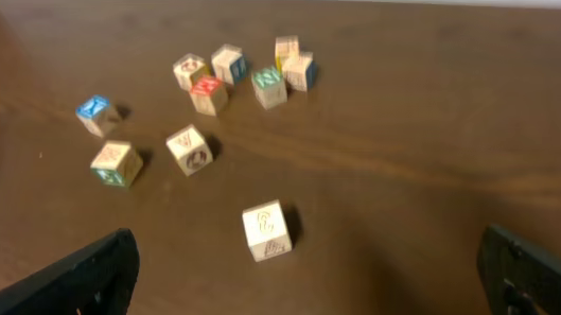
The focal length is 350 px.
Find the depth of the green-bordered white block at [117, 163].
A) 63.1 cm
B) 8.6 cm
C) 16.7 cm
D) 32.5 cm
D
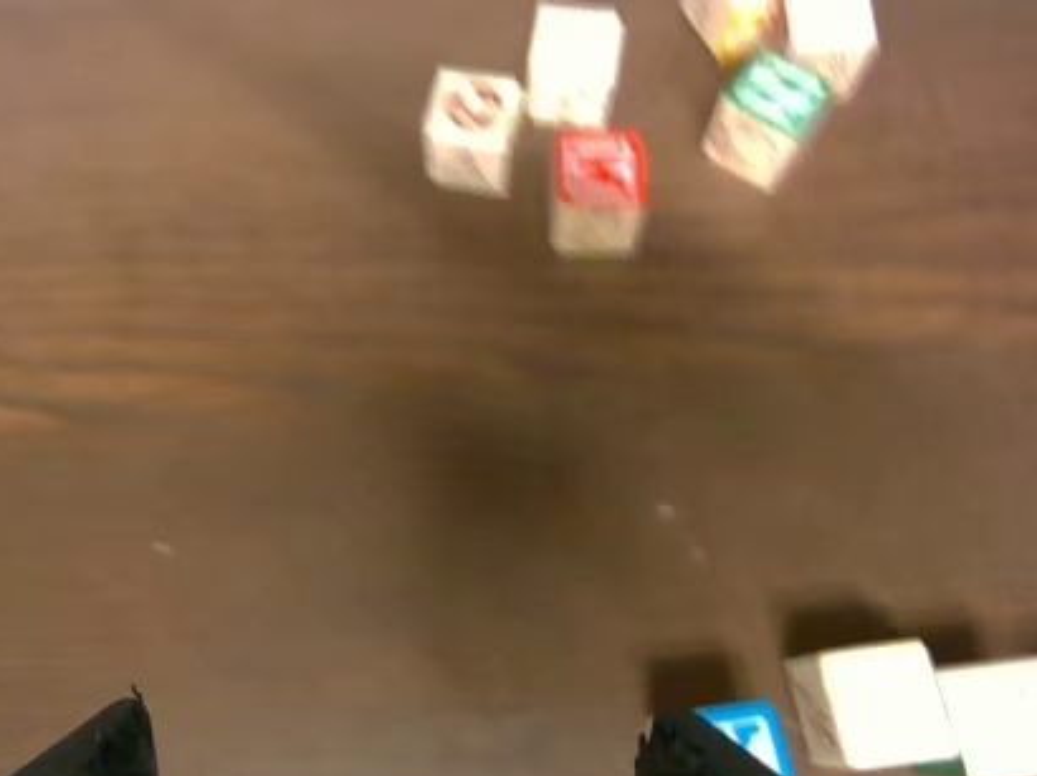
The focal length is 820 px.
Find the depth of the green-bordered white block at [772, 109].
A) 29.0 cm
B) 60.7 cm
A
